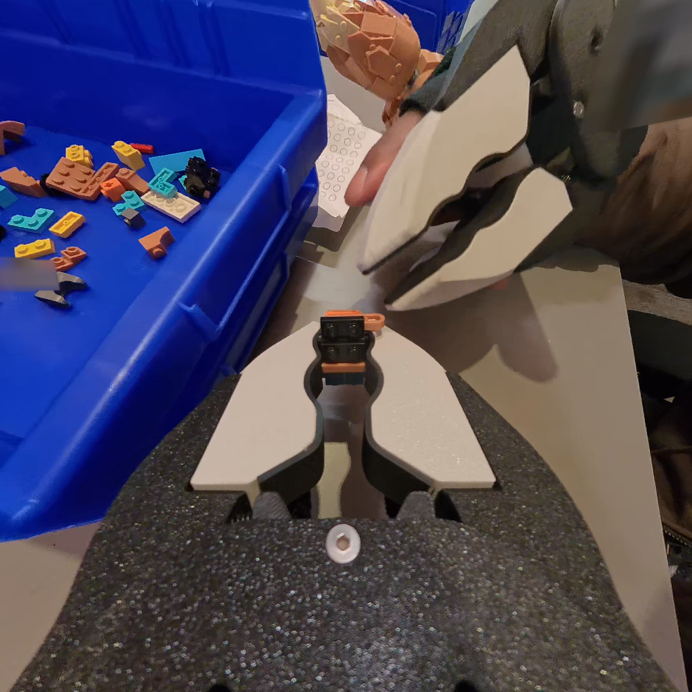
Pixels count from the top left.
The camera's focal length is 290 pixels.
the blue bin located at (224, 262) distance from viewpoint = 106 millimetres
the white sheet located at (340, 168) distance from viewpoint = 234 millimetres
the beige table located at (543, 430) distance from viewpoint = 195 millimetres
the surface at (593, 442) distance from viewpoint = 195 millimetres
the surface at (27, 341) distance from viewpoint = 136 millimetres
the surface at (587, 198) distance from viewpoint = 129 millimetres
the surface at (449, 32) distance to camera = 467 millimetres
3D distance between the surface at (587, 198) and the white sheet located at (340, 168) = 172 millimetres
